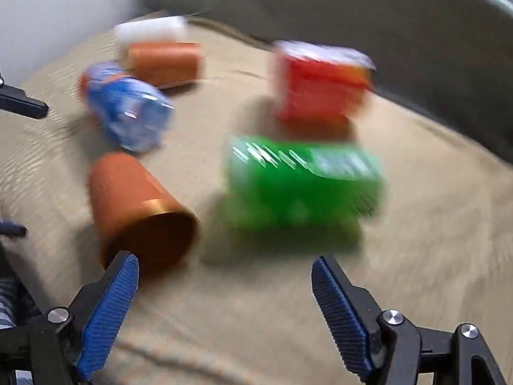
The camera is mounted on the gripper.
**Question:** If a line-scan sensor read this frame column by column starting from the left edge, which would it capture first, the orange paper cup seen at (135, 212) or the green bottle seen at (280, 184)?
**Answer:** the orange paper cup

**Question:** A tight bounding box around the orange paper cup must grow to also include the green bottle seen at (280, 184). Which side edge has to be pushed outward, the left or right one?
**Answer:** right

